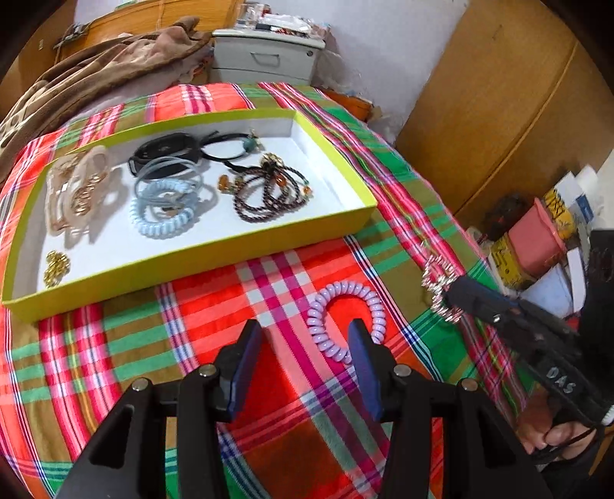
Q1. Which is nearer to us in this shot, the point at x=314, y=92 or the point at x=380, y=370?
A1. The point at x=380, y=370

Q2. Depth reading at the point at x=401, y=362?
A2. About 13.8 cm

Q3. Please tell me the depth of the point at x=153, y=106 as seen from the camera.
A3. About 21.3 cm

